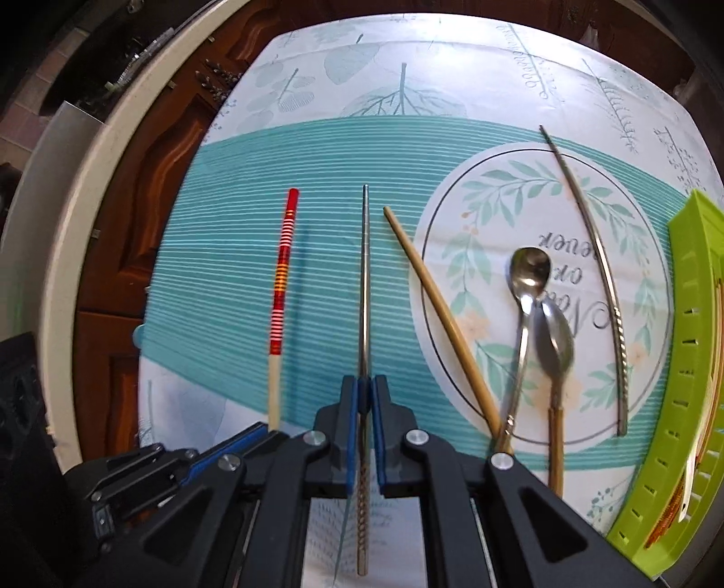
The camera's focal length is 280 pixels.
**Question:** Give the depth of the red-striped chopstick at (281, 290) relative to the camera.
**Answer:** 13.3 cm

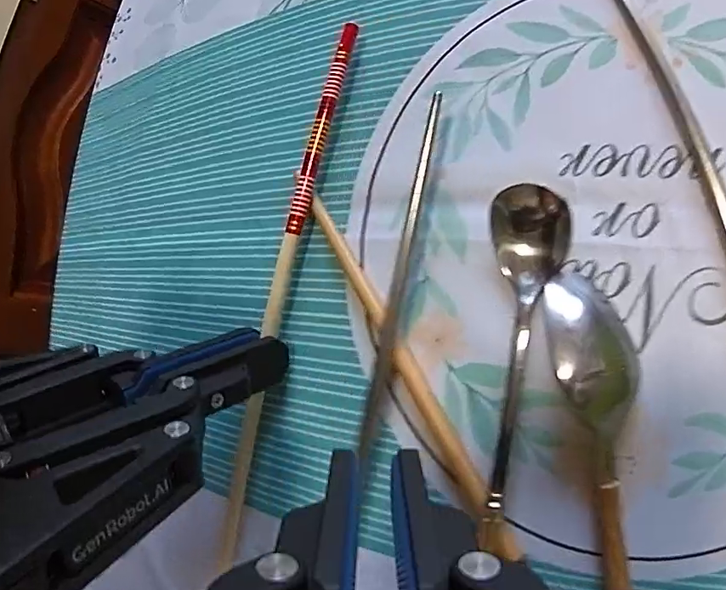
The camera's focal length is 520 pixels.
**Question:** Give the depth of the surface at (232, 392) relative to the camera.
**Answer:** 16.6 cm

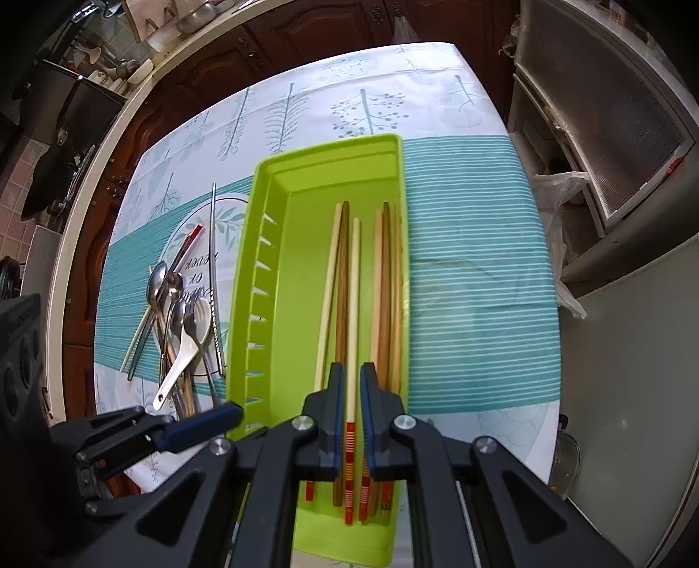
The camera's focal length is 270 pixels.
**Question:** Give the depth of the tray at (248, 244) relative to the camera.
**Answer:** 18.3 cm

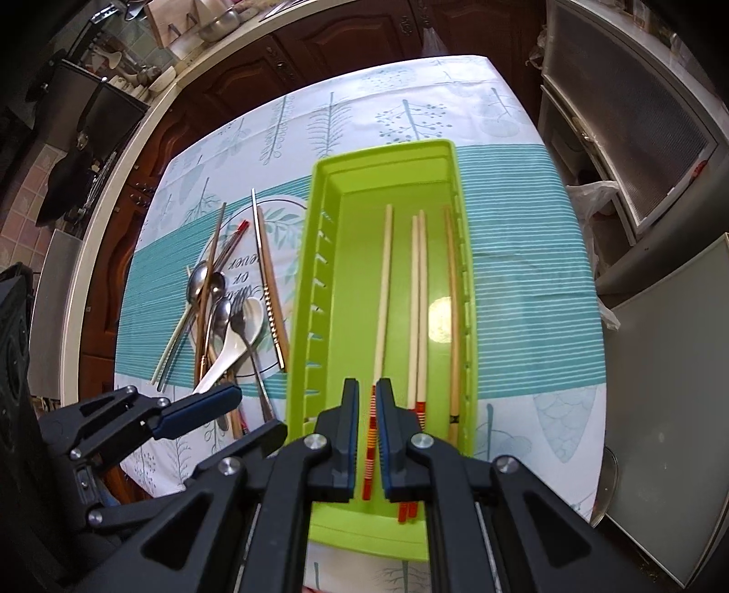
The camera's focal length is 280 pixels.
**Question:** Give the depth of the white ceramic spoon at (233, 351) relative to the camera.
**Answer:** 24.1 cm

